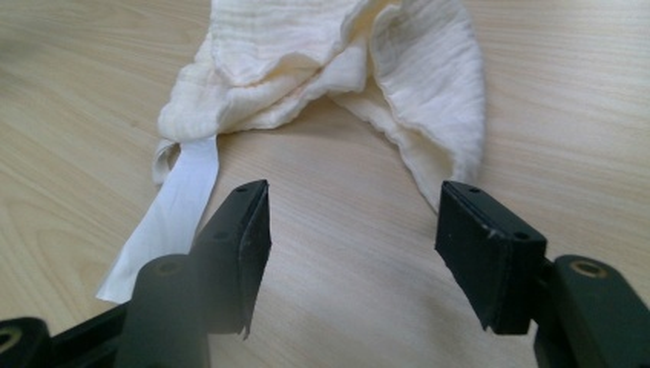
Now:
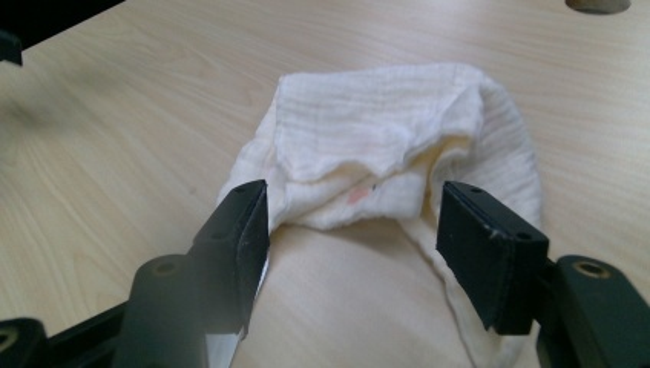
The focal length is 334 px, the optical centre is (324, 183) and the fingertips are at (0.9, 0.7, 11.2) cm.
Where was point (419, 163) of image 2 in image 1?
[357, 35]
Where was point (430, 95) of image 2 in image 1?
out of view
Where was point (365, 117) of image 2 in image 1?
[303, 20]
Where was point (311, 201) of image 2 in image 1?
[256, 100]
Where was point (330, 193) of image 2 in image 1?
[275, 93]
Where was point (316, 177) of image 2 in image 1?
[258, 77]
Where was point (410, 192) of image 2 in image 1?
[351, 63]
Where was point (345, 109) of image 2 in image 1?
[281, 14]
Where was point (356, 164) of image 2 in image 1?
[296, 56]
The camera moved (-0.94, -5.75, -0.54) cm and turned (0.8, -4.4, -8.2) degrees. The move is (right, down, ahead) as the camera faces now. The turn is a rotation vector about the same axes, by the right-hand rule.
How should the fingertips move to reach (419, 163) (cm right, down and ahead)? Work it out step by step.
In image 1: (357, 35)
Lens distortion: small
Corrected for the turn = (357, 35) rotated by (-0.8, 4.4, 8.2) degrees = (403, 47)
Shift in y = 47 - 163 = -116 px
Pixels from centre = 47 - 183 = -136 px
Depth = (focal length · move down - pixels from centre · move ahead) / shift = (334 · (-5.75) - (-136) · (-0.54)) / (-116) = (-1920.5 - 73.44) / (-116) = -1993.94 / (-116) = 17.2 cm
Right of the camera = (x - centre x) · depth / focal length = (419 - 324) · 17.2 / 334 = 4.9 cm
Down from the camera = (y - centre y) · depth / focal length = (163 - 183) · 17.2 / 334 = -1.0 cm
Offset = (right, down, depth) - fingertips = (4.9, -1.0, 17.2) - (0.9, 0.7, 11.2) = (4.0, -1.7, 6.0) cm
Between the fingers? no
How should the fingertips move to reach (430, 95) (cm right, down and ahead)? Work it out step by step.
In image 1: out of view, so can't triangulate
Depth ≈ 21.0 cm
Right of the camera = (x - centre x) · depth / focal length = (430 - 324) · 21.0 / 334 = 6.7 cm
Down from the camera = (y - centre y) · depth / focal length = (95 - 183) · 21.0 / 334 = -5.5 cm
Offset = (right, down, depth) - fingertips = (6.7, -5.5, 21.0) - (0.9, 0.7, 11.2) = (5.8, -6.2, 9.8) cm
Between the fingers? no
